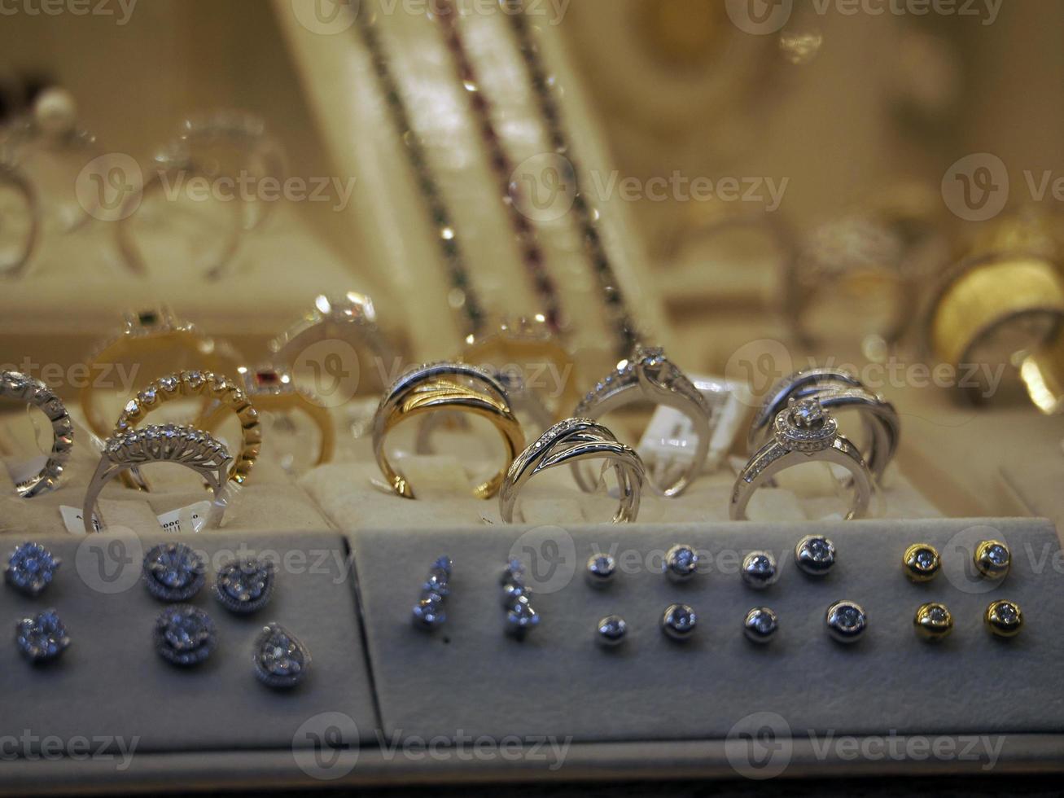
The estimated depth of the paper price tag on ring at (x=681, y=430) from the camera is 28.9 cm.
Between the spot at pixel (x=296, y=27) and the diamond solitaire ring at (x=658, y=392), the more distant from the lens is the spot at pixel (x=296, y=27).
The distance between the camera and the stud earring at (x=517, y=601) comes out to 23.6 cm.
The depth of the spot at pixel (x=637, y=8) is 41.8 cm.
